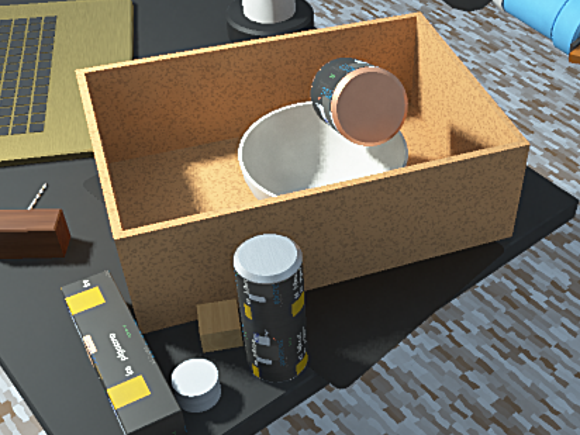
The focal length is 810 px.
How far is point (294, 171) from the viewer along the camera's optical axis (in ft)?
2.93

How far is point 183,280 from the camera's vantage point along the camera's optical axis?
0.72m

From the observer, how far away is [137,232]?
677 mm

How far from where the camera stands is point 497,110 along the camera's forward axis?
2.563ft

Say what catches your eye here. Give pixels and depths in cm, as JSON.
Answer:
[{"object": "block", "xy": [218, 325], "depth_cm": 72.4}, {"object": "can", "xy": [272, 306], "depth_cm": 63.2}, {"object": "cylinder", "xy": [196, 385], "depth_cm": 67.9}]

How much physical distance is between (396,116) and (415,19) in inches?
8.35

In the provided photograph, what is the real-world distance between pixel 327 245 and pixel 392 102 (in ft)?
0.48

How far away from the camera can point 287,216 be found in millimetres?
711

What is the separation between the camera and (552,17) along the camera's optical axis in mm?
900

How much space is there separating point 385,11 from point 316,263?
1.76 m

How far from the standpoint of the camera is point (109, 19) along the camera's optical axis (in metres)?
1.15

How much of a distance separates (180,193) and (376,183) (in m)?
0.26

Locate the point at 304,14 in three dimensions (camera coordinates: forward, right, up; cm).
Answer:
(109.8, 2.1, 27.0)

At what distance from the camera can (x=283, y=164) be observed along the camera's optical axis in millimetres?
889

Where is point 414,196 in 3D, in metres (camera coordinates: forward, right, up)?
(0.741, 0.115, 0.020)
